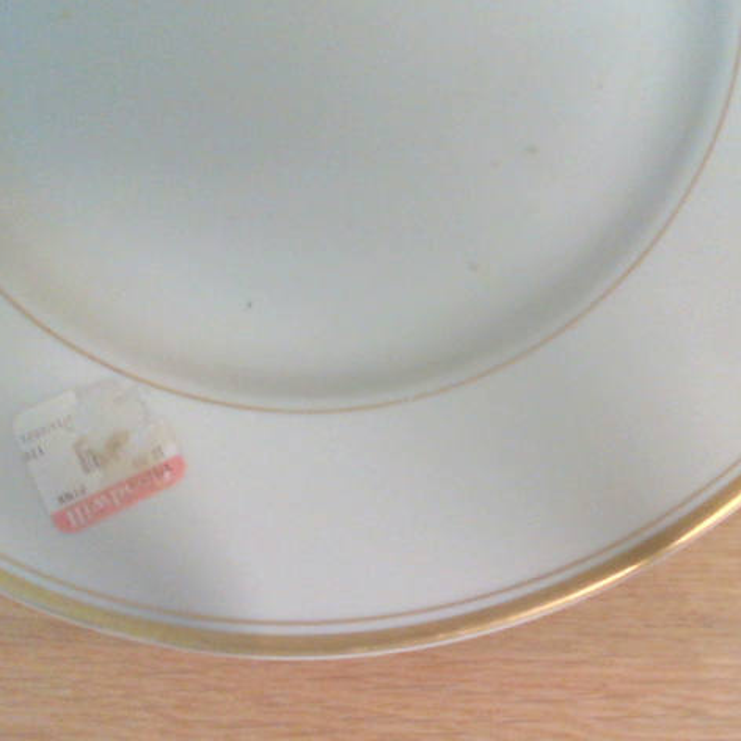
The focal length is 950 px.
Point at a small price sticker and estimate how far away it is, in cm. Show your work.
Pixel: (101, 456)
Opposite edges: (69, 390), (126, 505)
Size in the image = √((126 − 69)² + (505 − 390)²) = 128 px
Real size ≈ 2.5 cm
Depth = focal length × real size ÷ size in the image = 950 × 2.5 ÷ 128 = 18.6 cm
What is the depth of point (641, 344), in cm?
18.3
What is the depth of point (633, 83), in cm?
19.4
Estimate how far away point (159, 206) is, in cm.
19.5
